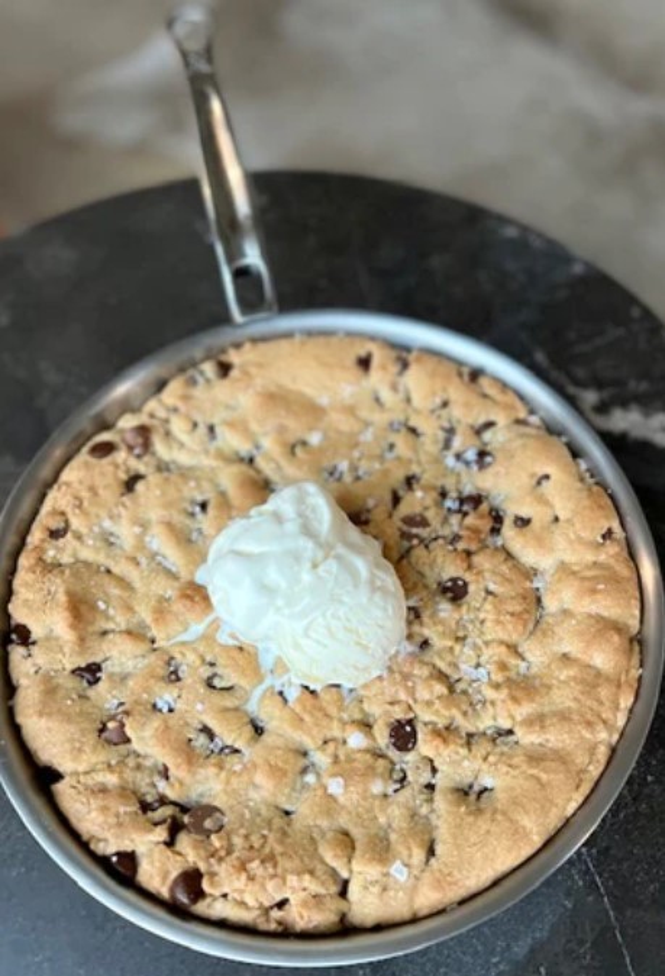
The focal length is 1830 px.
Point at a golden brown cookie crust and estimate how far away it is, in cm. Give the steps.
Pixel: (332, 750)
Edges: (15, 711), (632, 572)
Size in pixels = √((632 - 15)² + (711 - 572)²) = 632 px
Physical size ≈ 24.9 cm
Depth = focal length × physical size / size in pixels = 1830 × 24.9 / 632 = 72.1 cm
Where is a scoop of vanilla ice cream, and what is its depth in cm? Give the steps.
Pixel: (307, 589)
Edges: (231, 522), (387, 662)
Size in pixels = √((387 - 231)² + (662 - 522)²) = 210 px
Physical size ≈ 8.0 cm
Depth = focal length × physical size / size in pixels = 1830 × 8.0 / 210 = 69.7 cm
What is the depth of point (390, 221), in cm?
91.0
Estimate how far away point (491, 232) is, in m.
0.90
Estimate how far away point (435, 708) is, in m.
0.70
